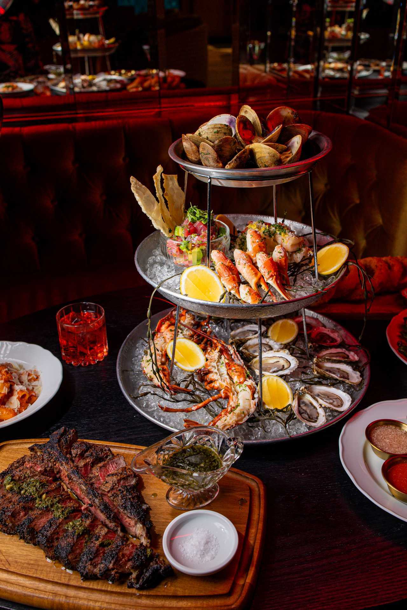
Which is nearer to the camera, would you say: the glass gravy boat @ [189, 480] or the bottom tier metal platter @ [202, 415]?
glass gravy boat

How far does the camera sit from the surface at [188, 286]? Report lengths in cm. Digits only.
112.0

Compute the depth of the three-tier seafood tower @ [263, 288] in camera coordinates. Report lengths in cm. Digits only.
110.4

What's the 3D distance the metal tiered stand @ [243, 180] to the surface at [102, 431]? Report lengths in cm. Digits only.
47.1

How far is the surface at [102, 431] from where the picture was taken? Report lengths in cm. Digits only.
117.7

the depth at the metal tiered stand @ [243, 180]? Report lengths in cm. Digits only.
104.0

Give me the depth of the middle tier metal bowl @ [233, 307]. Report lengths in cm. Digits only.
106.8

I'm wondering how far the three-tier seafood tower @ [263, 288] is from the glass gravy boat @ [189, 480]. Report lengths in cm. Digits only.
31.2

